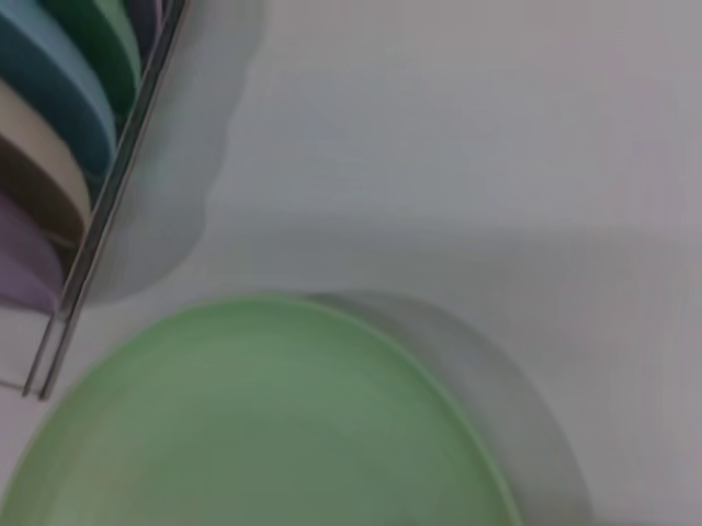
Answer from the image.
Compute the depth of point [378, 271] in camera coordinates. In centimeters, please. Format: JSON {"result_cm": 27.3}
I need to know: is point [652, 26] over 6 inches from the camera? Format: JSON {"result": true}
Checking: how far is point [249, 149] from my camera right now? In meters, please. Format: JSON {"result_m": 0.331}
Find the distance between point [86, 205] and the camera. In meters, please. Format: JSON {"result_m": 0.305}
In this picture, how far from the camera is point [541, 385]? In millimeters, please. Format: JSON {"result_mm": 229}
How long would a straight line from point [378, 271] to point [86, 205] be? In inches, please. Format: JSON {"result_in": 5.5}
